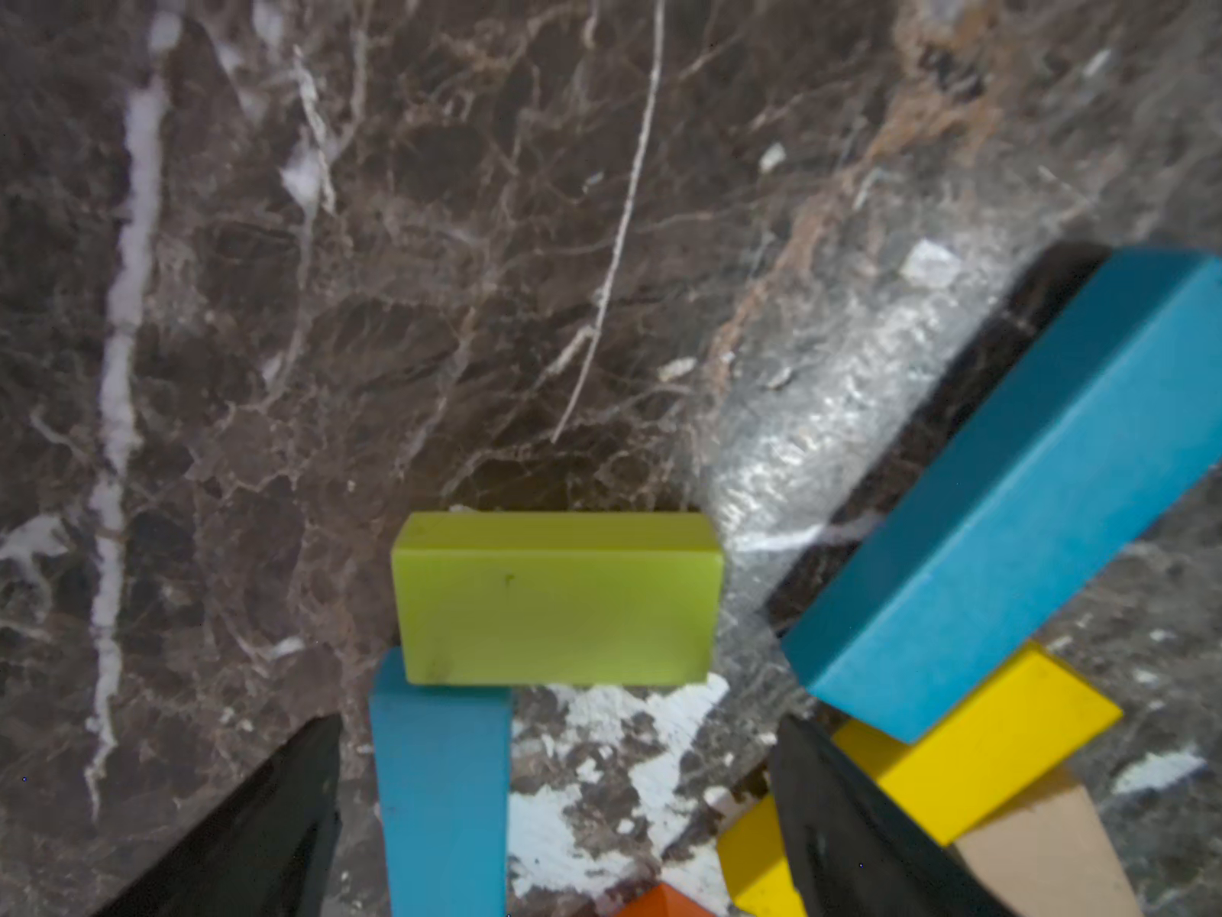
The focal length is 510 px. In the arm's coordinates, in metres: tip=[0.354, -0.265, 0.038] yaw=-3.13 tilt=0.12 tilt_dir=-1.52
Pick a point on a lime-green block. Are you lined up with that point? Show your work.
Lime-green block: at (529, 597)
Where the gripper would land: (556, 654)
Gap right in the image ≈ -0.005 m
Gap up in the image ≈ 0.025 m
Image right, in the arm's axes = (cos(yaw), sin(yaw)) = (cos(-3.13), sin(-3.13)) = (-1.000, -0.012)
Image up, in the arm's axes = (-sin(yaw), cos(yaw)) = (0.012, -1.000)
Move = gap right · image right + gap up · image up = -0.005 · (-1.000, -0.012) + 0.025 · (0.012, -1.000) = (0.005, -0.025) m
Goal = tip + move = (0.354, -0.265) + (0.005, -0.025) = (0.359, -0.290) m
Distance to move = √(0.005² + (-0.025)²) = 0.025 m
Lined up (within 0.02 m)? 0.025 ≥ 0.02, so no
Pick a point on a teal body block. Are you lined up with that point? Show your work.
Teal body block: at (1165, 361)
Where the gripper would land: (556, 654)
Gap right in the image ≈ 0.092 m
Gap up in the image ≈ 0.066 m
Image right, in the arm's axes = (cos(yaw), sin(yaw)) = (cos(-3.13), sin(-3.13)) = (-1.000, -0.012)
Image up, in the arm's axes = (-sin(yaw), cos(yaw)) = (0.012, -1.000)
Move = gap right · image right + gap up · image up = 0.092 · (-1.000, -0.012) + 0.066 · (0.012, -1.000) = (-0.091, -0.067) m
Goal = tip + move = (0.354, -0.265) + (-0.091, -0.067) = (0.263, -0.332) m
Distance to move = √((-0.091)² + (-0.067)²) = 0.113 m
Lined up (within 0.02 m)? 0.113 ≥ 0.02, so no
